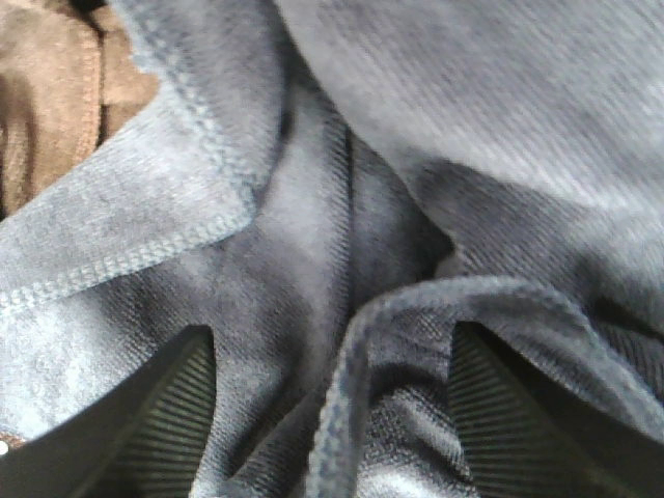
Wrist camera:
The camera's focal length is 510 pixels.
Input: What is the Euclidean distance from the gripper fingertips to the brown cloth @ column 73, row 85?
A: 109 millimeters
B: 181 millimeters
C: 299 millimeters
Output: A: 109 millimeters
